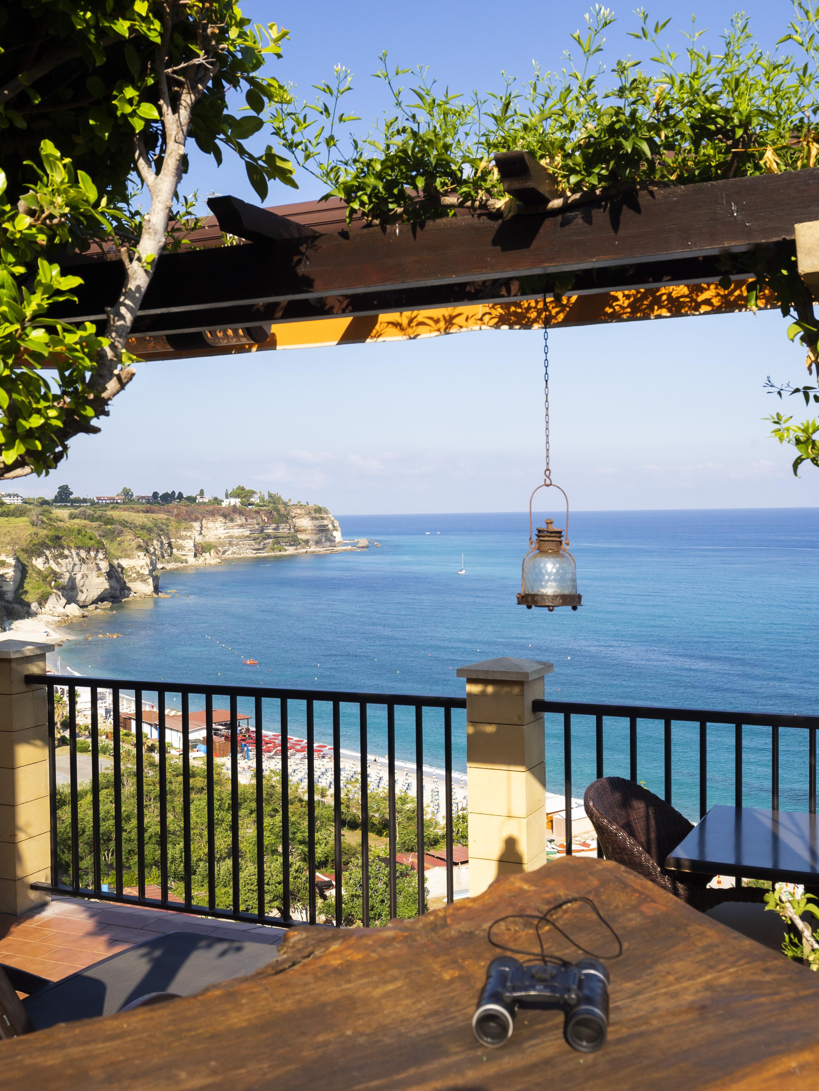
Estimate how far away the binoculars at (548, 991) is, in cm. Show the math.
Opposite edges: (474, 1013), (608, 1013)
Actual size: about 23.0 cm
Apparent size = 608 - 474 = 134 px
Focal length: about 960 px
Depth = focal length * actual size / apparent size = 960 * 23.0 / 134 = 164.8 cm
